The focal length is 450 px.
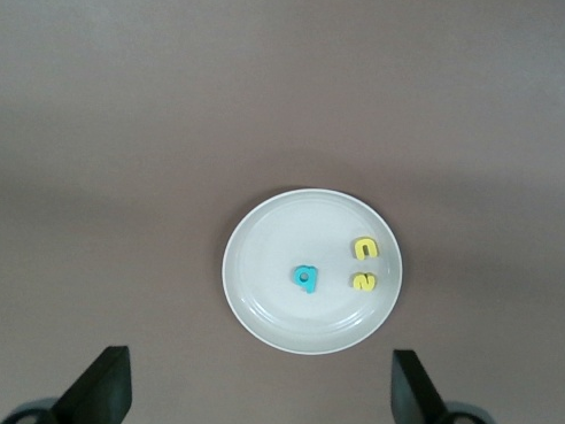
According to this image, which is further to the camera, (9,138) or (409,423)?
(9,138)

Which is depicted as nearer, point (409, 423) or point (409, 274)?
point (409, 423)

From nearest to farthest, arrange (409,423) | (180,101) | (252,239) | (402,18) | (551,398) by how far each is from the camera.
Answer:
1. (409,423)
2. (402,18)
3. (180,101)
4. (252,239)
5. (551,398)

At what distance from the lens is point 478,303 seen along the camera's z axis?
1.700 ft

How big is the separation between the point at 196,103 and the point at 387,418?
1.477 feet

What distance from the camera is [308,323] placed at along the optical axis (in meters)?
0.530

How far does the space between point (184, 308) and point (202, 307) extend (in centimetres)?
2.2

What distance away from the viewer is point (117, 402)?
0.468 feet

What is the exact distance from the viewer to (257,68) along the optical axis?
45.6cm

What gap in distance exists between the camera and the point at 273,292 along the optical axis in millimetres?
522

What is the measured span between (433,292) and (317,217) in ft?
0.540

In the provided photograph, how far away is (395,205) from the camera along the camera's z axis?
0.490m

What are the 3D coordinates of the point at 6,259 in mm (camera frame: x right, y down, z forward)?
(-326, 55, 532)

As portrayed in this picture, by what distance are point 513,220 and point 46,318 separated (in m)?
0.564

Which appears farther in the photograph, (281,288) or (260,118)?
(281,288)

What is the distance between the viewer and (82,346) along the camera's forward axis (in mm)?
561

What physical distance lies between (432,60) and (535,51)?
105mm

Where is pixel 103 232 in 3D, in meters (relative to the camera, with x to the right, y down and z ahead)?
(-0.205, 0.023, 0.516)

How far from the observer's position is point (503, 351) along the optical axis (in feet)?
1.751

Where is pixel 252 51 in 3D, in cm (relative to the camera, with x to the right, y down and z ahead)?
(-3.1, -16.5, 45.2)

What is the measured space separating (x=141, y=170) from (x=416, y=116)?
30.3 centimetres

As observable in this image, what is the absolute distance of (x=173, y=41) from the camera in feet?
1.486

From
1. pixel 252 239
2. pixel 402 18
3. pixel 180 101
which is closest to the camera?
pixel 402 18
